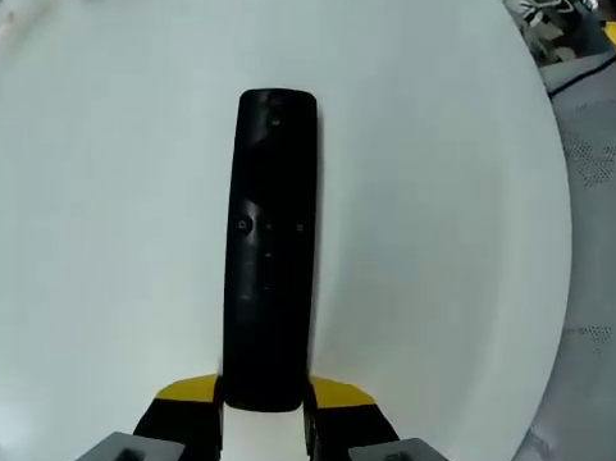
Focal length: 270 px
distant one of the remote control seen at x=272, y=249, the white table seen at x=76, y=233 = the white table
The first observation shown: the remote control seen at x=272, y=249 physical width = 37 mm
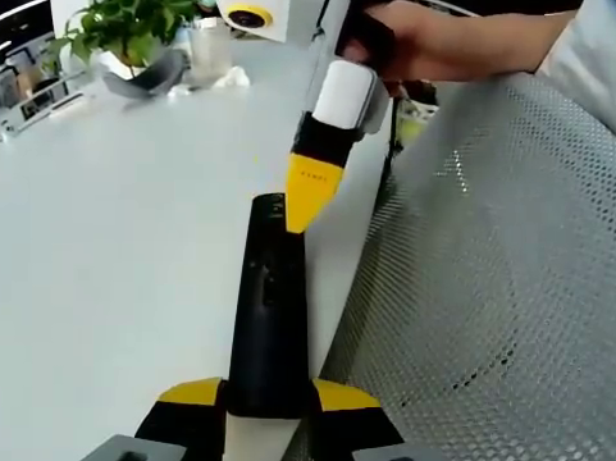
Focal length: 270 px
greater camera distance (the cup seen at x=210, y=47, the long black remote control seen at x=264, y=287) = the cup
